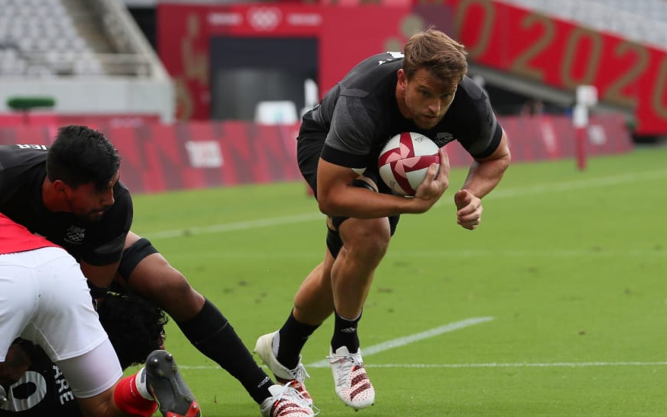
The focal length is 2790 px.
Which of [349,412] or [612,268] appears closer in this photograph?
[349,412]

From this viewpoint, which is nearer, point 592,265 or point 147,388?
point 147,388

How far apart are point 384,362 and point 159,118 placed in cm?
5105

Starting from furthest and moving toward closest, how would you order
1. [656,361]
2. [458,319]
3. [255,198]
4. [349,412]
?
1. [255,198]
2. [458,319]
3. [656,361]
4. [349,412]

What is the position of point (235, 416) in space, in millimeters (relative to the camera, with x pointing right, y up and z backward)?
(-454, -963, -12917)

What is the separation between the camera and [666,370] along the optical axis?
595 inches

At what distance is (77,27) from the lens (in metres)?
75.5

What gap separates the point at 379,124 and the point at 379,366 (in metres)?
3.55

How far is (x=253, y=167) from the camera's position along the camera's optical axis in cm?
5215

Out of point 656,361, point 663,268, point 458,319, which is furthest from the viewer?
point 663,268

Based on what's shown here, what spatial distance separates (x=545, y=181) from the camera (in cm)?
5319

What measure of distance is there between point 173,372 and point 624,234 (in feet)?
71.7

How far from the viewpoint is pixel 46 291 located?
10.9 m

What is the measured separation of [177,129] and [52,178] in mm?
36029

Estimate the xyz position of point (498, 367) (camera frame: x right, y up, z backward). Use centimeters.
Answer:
(93, -89, -1573)

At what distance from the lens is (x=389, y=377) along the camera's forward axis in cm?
1525

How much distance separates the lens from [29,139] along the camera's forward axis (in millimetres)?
42112

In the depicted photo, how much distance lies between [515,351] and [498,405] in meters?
3.50

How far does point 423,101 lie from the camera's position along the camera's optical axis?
1233 centimetres

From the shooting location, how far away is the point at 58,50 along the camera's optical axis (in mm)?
71409

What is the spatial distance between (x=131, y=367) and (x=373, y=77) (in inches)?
135

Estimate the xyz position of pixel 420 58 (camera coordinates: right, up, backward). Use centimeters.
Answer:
(38, 65, -1210)

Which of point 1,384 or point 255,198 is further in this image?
point 255,198
